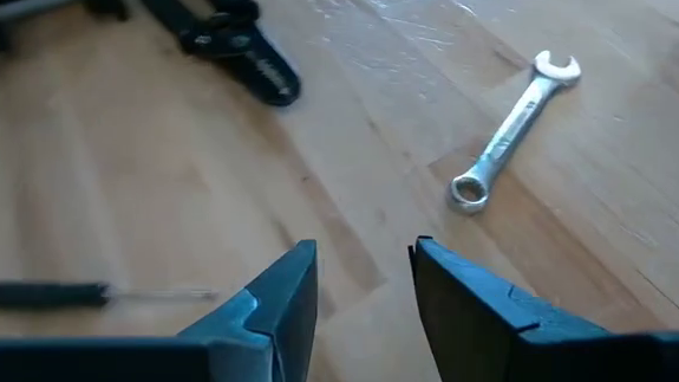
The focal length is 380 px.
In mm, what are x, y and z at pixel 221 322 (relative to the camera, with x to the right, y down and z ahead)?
(-19, 21, 61)

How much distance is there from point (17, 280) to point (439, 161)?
0.600 feet

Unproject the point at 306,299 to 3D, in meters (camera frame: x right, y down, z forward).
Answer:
(-0.007, 0.023, 0.082)

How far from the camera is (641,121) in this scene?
18.1 cm

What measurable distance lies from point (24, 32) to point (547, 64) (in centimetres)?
30.6

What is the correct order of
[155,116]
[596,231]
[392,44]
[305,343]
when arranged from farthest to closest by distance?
[392,44] > [155,116] > [596,231] > [305,343]

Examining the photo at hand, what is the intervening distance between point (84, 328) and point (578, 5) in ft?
0.977

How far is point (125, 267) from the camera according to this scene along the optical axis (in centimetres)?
15.2

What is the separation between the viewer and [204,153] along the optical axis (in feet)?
0.588

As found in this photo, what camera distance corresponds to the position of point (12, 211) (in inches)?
6.54

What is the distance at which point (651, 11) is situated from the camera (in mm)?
220

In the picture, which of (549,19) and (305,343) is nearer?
(305,343)

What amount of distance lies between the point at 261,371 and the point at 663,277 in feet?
0.526

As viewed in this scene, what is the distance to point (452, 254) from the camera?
9.3 centimetres

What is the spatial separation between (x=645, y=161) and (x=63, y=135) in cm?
27.4

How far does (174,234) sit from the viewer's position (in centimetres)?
15.8

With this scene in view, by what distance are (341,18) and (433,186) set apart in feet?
0.404

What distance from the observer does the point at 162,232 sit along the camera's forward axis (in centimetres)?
15.9

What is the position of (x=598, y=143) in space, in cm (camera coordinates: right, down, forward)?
(11.8, -2.2, 17.5)

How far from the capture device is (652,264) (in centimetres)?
14.6

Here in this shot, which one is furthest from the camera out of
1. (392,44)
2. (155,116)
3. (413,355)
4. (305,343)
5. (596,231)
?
(392,44)

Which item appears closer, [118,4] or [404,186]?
[404,186]
